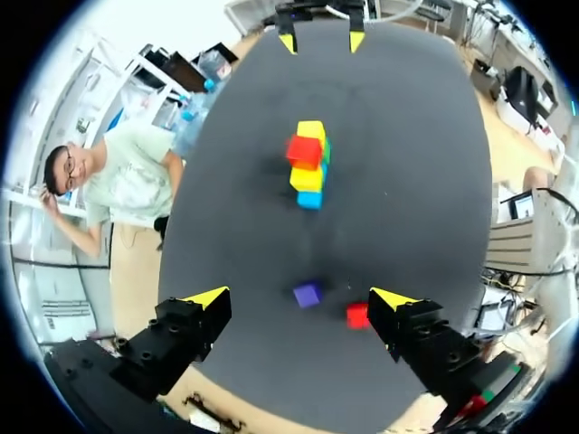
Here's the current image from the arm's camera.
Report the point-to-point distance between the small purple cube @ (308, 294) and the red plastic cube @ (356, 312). approximately 7.4 cm
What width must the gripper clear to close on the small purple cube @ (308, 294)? approximately 3.6 cm
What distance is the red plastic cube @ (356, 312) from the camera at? approximately 23.5 cm
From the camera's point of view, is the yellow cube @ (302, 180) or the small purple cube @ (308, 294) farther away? the small purple cube
